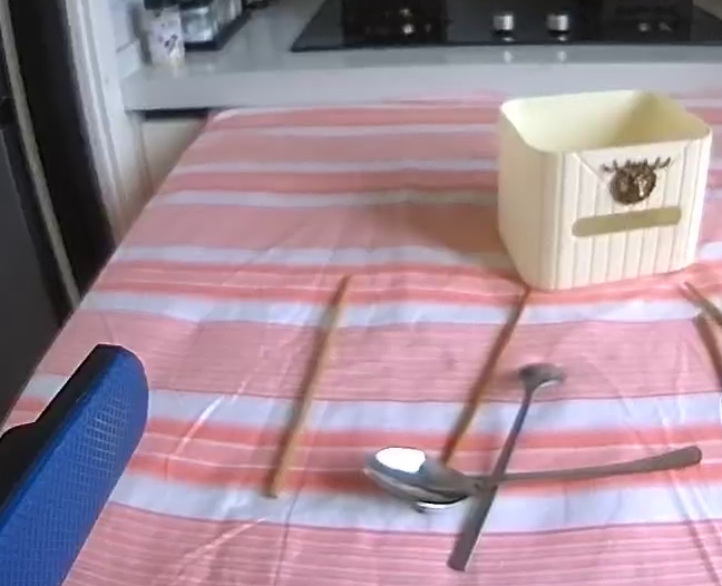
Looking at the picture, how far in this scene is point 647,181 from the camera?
0.498 metres

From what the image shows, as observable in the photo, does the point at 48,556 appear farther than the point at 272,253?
No

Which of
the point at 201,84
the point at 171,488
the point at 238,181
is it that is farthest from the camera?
the point at 201,84

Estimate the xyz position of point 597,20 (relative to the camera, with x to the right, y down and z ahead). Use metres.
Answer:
(0.404, -0.458, 1.058)

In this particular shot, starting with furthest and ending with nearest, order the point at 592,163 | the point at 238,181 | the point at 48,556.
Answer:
the point at 238,181, the point at 592,163, the point at 48,556

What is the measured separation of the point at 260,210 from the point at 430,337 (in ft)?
0.875

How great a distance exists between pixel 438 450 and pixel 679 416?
162 mm

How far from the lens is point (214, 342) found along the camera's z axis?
531 mm

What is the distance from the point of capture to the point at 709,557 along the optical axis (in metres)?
0.328

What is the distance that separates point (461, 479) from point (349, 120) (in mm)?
606

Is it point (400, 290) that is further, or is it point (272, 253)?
point (272, 253)

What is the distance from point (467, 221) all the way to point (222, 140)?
373 millimetres

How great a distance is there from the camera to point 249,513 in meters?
0.395

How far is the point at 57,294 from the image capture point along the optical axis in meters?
1.129

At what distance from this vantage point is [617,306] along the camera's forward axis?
1.719ft

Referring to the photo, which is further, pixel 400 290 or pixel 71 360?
pixel 400 290

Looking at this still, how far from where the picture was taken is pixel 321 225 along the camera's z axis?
67.0 cm

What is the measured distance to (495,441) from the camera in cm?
42.9

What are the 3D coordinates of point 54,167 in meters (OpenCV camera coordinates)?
(-0.478, -0.174, 0.978)

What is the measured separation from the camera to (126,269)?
24.52 inches

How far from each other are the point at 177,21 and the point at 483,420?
0.814 meters

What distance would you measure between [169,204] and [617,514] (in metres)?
0.547

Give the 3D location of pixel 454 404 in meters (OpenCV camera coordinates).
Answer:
(0.061, 0.077, 0.460)
